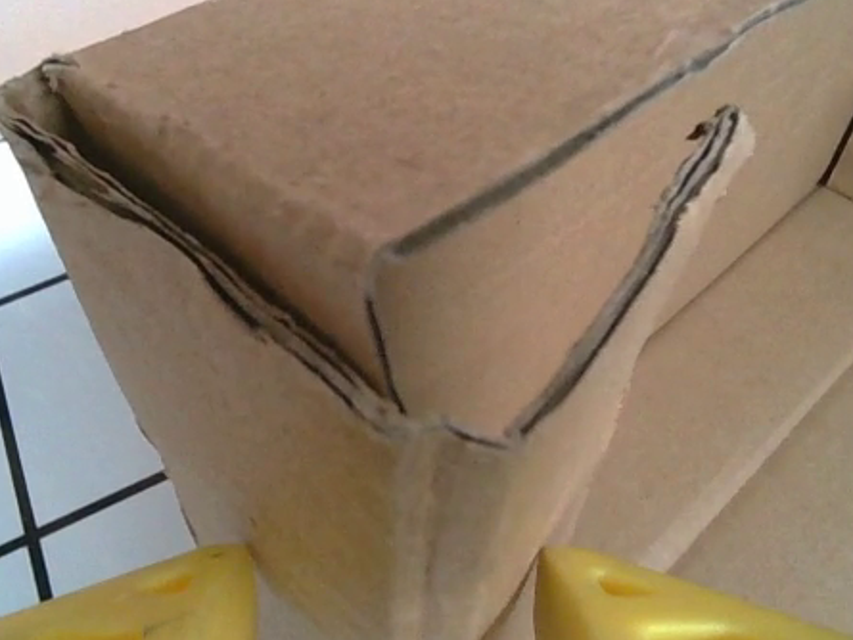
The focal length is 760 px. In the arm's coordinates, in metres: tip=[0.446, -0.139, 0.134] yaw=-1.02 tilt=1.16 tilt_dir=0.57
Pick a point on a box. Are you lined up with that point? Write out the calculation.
Box: pixel (384, 205)
Spot straight below the gripper: (394, 583)
Error right in the picture: about 0.002 m
Error up in the picture: about 0.013 m
Picture right, in the arm's axes = (cos(yaw), sin(yaw)) = (cos(-1.02), sin(-1.02)) = (0.523, -0.852)
Picture up, in the arm's axes = (-sin(yaw), cos(yaw)) = (0.852, 0.523)
Move = error right * picture right + error up * picture up = 0.002 * (0.523, -0.852) + 0.013 * (0.852, 0.523) = (0.012, 0.005) m
New position = tip + move = (0.446, -0.139) + (0.012, 0.005) = (0.458, -0.134) m
Length of the move = sqrt(0.012^2 + 0.005^2) = 0.013 m
Lined up (within 0.02 m)? 0.013 < 0.02, so yes
